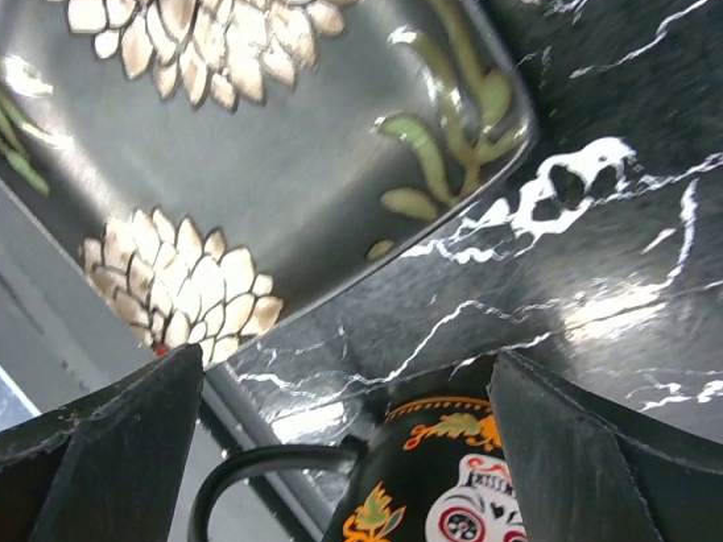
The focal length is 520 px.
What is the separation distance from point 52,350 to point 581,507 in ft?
1.00

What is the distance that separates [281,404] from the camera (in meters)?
0.26

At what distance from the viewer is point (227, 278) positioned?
0.23 meters

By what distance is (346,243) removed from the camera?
0.689 feet

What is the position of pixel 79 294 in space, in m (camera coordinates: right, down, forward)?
(-0.152, 0.013, 0.274)

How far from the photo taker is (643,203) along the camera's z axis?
174 millimetres

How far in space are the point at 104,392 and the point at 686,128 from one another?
0.582 ft

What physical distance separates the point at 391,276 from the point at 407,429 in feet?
0.21

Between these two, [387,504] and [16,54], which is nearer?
[387,504]

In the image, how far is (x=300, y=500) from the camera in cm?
29.6

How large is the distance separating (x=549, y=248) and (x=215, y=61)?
0.460 feet

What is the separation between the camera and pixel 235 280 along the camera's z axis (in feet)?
0.74

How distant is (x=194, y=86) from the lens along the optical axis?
197 millimetres

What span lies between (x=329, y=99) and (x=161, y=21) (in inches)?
2.67

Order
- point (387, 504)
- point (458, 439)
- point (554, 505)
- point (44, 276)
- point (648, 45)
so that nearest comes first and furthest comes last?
point (554, 505), point (648, 45), point (387, 504), point (458, 439), point (44, 276)

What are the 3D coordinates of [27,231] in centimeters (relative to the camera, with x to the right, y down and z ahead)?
(-17.6, -2.1, 26.6)

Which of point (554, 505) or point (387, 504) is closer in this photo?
point (554, 505)

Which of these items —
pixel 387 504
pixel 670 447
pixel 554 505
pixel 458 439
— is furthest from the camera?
pixel 458 439

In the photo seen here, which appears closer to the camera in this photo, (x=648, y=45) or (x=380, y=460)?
(x=648, y=45)

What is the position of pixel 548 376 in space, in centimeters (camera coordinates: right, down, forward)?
(4.1, 2.4, 11.5)

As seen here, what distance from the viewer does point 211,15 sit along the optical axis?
0.18 m

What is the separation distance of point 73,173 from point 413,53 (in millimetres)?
154

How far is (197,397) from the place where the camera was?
140 mm
